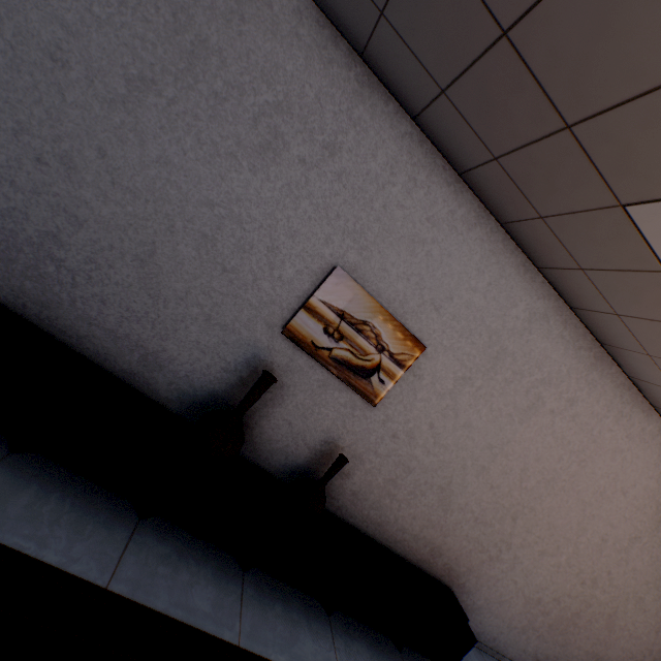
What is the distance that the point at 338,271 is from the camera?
7.72 ft

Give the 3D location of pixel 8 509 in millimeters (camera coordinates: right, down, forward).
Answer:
(-1466, 816, 1506)

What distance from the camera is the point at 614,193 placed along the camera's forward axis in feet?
5.40

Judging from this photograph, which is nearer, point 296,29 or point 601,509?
point 296,29

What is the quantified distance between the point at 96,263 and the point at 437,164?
237cm

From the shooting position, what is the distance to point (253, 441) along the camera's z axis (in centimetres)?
252

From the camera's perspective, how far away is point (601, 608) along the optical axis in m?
3.74

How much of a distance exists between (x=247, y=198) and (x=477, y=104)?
4.71 ft

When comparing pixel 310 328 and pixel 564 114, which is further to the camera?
pixel 310 328

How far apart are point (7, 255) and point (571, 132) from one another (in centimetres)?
312

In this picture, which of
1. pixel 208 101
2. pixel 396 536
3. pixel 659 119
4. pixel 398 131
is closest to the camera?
pixel 659 119

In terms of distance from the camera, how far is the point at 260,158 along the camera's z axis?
213 centimetres

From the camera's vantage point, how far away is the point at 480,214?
250cm

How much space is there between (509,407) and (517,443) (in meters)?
0.39

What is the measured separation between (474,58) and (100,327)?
2.60m

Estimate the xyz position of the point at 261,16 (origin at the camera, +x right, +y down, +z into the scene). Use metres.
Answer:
(-0.41, -1.88, 1.97)

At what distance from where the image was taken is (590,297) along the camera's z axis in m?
2.49

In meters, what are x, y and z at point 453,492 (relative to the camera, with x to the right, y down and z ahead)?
(1.12, 1.46, 2.99)

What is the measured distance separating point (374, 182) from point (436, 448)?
221cm

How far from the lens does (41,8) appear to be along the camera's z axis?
1.78 metres

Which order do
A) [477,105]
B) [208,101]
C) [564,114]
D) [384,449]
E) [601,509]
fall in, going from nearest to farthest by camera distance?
[564,114] < [477,105] < [208,101] < [384,449] < [601,509]

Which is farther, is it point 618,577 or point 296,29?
point 618,577

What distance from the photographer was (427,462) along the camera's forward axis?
287cm
